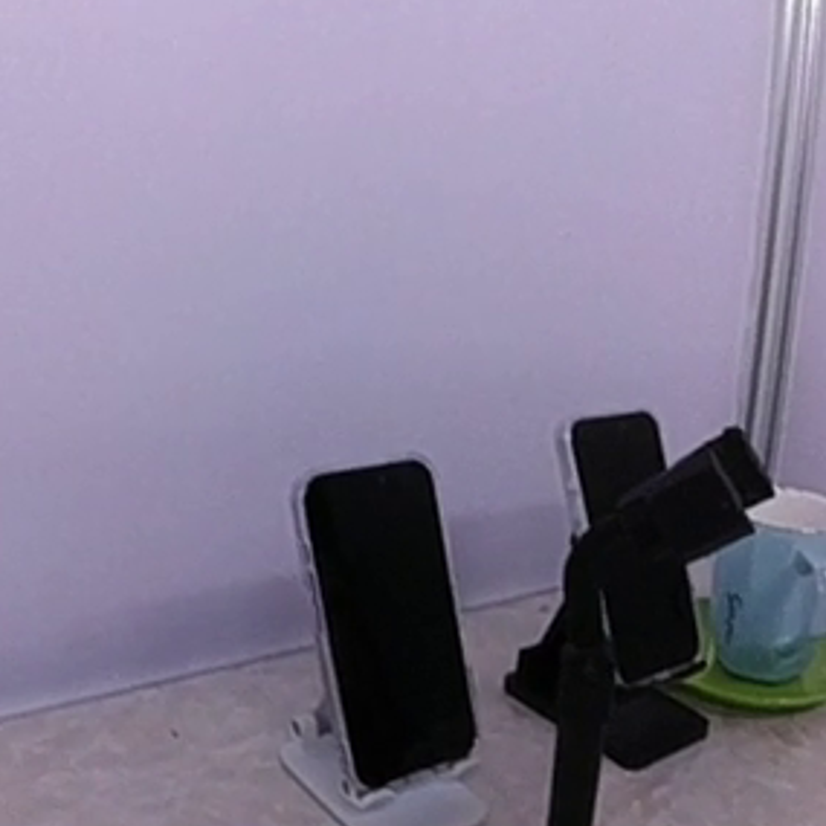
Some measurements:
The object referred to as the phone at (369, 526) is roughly 14.6 centimeters long.
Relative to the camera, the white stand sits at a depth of 48.9 centimeters.
